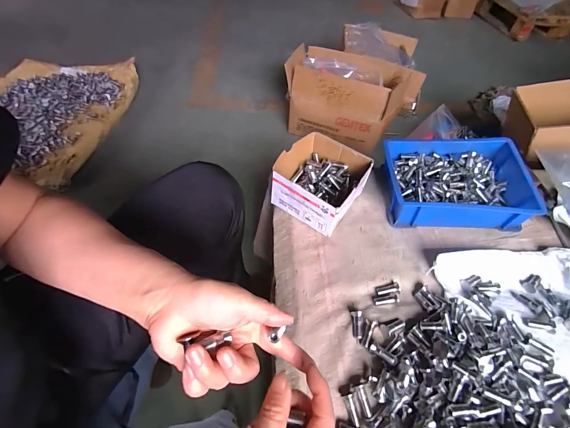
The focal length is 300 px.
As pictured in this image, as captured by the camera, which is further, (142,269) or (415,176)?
(415,176)

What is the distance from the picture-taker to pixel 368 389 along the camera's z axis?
384 millimetres

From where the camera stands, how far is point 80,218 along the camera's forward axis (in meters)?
0.31

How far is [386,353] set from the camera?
394mm

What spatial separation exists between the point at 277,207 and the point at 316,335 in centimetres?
23.4

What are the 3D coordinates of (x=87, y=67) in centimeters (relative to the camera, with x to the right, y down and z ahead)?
(-87.8, -65.9, 140.0)

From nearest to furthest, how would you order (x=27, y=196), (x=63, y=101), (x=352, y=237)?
(x=27, y=196), (x=352, y=237), (x=63, y=101)

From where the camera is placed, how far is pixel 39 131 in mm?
1131

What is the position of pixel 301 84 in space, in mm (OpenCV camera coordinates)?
(65, -467, 1055)

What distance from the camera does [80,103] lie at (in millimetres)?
1268

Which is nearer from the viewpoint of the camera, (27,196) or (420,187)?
(27,196)

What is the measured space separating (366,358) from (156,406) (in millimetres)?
464

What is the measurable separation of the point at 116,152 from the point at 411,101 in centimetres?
115.2

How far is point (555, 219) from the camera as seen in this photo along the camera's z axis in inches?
21.50

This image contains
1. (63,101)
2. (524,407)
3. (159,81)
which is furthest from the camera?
(159,81)

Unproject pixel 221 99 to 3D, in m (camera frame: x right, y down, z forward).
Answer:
(-0.281, -0.519, 1.365)

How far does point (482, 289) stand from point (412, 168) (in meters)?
0.25

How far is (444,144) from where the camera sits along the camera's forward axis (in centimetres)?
56.9

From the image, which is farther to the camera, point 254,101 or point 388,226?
point 254,101

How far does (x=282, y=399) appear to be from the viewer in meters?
0.24

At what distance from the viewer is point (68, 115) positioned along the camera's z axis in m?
1.22

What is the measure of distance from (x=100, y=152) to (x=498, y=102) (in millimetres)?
1677

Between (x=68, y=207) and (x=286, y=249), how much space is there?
0.967 feet
